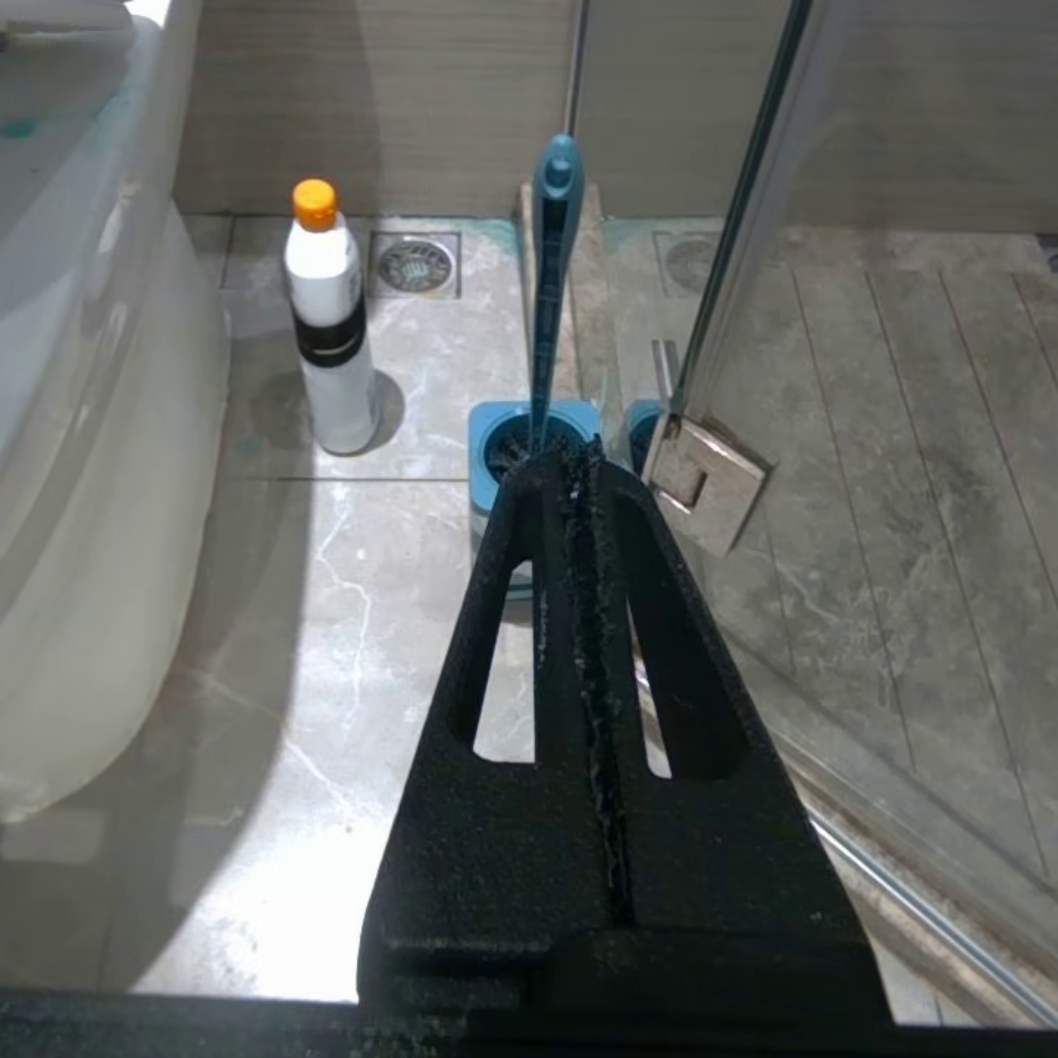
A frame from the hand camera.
Tell me how wide the cleaner at pixel (319, 247) is. Answer in a sentence.
My estimate is 5.4 cm.
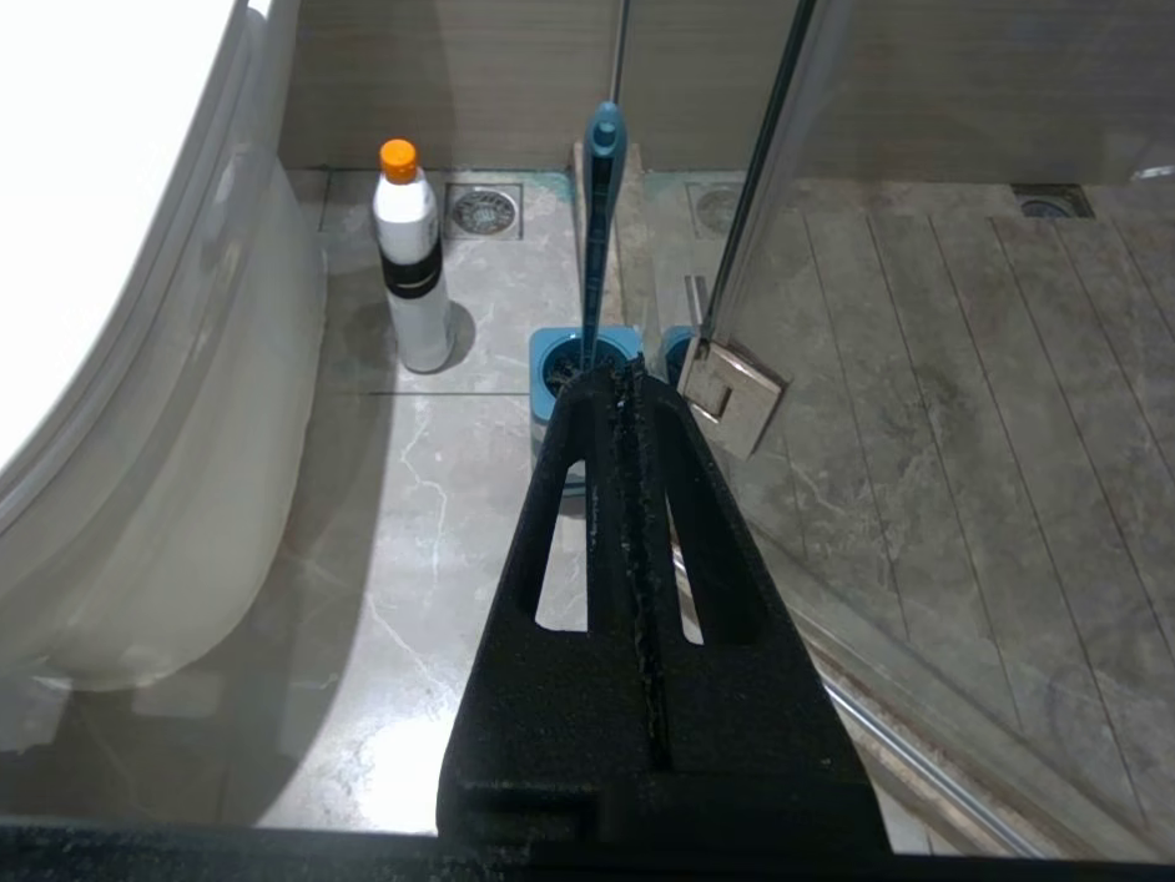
Tell me how wide the bottle at pixel (404, 200) is. Answer in a sentence.
My estimate is 5.2 cm.
